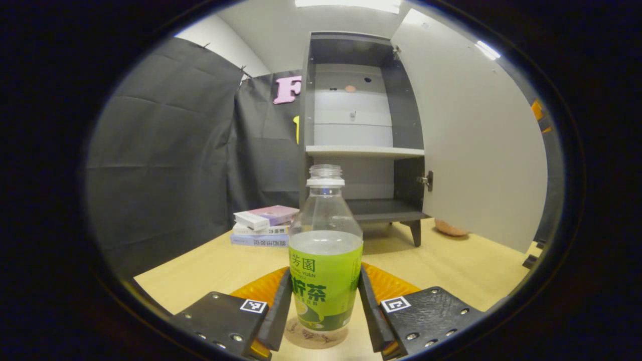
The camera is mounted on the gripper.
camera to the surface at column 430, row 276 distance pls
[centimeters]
26.3 centimeters
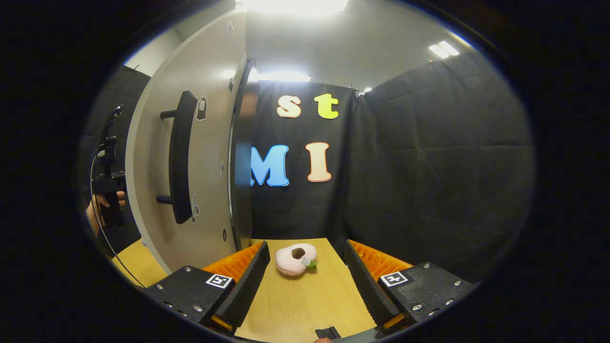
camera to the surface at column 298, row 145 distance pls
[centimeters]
99.9 centimeters
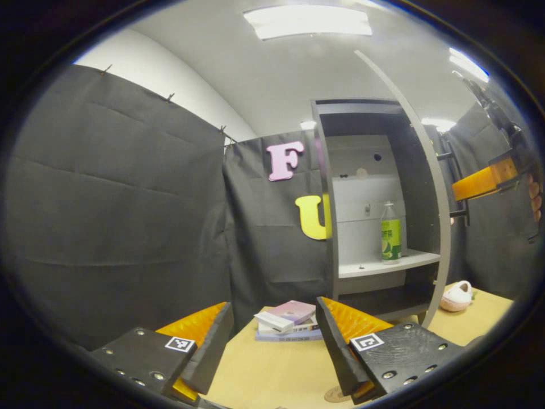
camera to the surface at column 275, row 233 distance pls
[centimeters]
118.5 centimeters
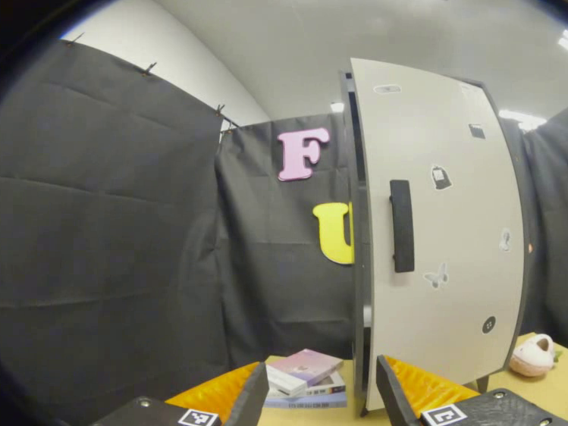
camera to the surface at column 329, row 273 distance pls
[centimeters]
105.2 centimeters
